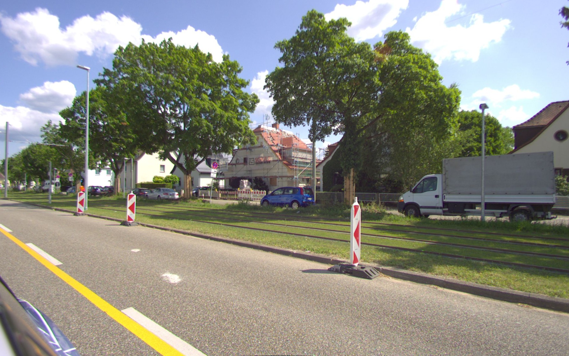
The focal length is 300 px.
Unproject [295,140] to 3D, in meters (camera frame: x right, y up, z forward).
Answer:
(2.15, 5.02, 41.74)

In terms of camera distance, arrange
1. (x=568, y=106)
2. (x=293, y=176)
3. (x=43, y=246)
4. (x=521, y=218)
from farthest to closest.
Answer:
1. (x=293, y=176)
2. (x=568, y=106)
3. (x=521, y=218)
4. (x=43, y=246)

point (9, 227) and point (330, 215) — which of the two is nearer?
point (9, 227)

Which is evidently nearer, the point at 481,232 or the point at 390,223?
the point at 481,232

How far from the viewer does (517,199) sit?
11.5 metres

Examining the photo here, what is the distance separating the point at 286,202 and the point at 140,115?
14757 mm

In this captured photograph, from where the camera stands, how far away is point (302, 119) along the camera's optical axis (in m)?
19.7

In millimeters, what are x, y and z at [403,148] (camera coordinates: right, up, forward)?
(10186, 2266, 24326)

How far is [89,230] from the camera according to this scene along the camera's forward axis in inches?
395

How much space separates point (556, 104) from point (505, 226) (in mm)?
21267

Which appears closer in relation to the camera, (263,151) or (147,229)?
(147,229)

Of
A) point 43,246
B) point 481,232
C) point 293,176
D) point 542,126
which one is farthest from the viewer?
point 293,176

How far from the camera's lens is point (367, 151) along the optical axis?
906 inches

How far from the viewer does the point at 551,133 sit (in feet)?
69.6

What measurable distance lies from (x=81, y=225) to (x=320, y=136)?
1330 centimetres

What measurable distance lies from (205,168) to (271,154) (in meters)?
18.5

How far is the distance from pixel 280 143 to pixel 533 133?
2723 centimetres

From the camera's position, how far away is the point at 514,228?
10.2 meters

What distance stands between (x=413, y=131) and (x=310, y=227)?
725cm

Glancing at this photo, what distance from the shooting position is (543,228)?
9.74 metres

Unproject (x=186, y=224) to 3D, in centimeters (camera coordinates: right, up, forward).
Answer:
(-381, -185, 1200)

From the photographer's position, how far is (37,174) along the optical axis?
215ft

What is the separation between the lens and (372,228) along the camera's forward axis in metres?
10.7
